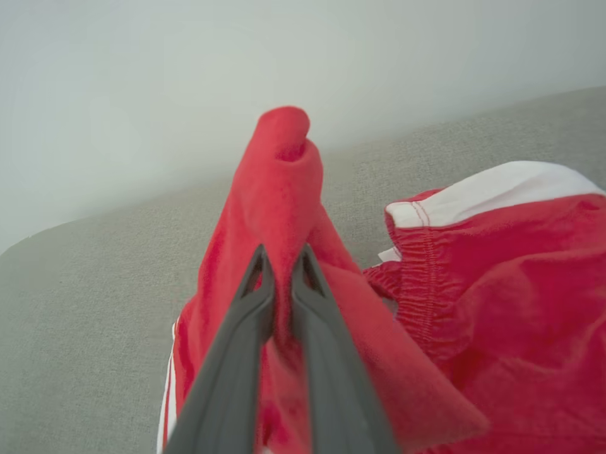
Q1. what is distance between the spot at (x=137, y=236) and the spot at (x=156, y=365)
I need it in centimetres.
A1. Approximately 15.5 cm.

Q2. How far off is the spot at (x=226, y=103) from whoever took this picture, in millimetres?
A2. Approximately 426 mm.

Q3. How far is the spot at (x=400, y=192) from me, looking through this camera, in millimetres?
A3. Approximately 252 mm.

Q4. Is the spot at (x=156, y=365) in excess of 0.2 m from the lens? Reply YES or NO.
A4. YES.

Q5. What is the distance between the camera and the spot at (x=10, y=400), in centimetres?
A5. Approximately 27.3 cm.

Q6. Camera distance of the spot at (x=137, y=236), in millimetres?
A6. Approximately 334 mm.

